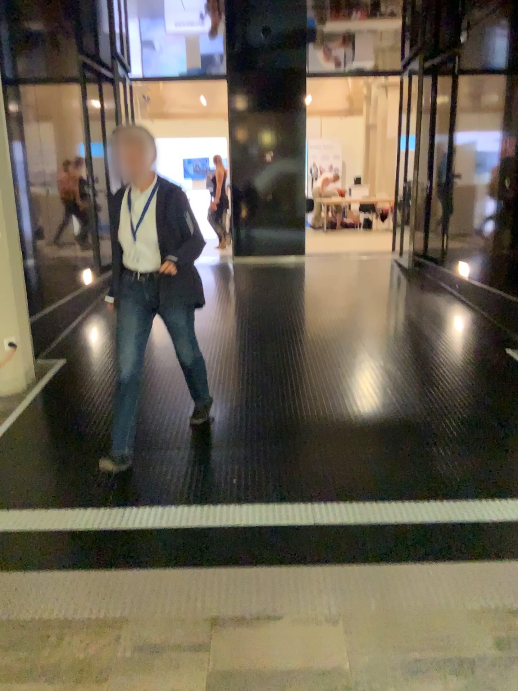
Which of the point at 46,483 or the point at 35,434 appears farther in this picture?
the point at 35,434

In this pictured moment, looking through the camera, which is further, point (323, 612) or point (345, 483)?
point (345, 483)

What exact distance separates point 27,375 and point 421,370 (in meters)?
2.91

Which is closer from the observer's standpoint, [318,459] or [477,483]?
[477,483]

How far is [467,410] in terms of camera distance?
11.8ft

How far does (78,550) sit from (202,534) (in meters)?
0.52

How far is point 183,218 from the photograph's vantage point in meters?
2.79

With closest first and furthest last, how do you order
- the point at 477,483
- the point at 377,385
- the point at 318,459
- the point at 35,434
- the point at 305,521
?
the point at 305,521
the point at 477,483
the point at 318,459
the point at 35,434
the point at 377,385

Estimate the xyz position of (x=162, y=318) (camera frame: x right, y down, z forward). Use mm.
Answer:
(-539, -137, 3158)

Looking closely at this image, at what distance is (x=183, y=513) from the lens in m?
2.63

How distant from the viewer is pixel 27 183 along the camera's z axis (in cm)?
451

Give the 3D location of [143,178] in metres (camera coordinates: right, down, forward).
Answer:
(-0.59, -0.84, 2.91)

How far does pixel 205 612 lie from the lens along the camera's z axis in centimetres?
208

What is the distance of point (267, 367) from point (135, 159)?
1.99 m

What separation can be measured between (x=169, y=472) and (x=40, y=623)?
3.55ft

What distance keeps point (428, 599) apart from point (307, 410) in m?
1.68

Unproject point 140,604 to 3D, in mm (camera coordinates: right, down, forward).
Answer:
(-442, 963, 2121)

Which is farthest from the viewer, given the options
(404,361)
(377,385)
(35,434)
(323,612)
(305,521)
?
(404,361)

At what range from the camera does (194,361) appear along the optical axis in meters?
3.32

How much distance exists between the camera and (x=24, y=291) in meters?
4.43

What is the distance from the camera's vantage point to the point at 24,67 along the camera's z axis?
453 cm

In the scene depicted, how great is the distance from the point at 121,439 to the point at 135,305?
71 cm

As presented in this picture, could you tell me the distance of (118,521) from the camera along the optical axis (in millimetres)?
2590
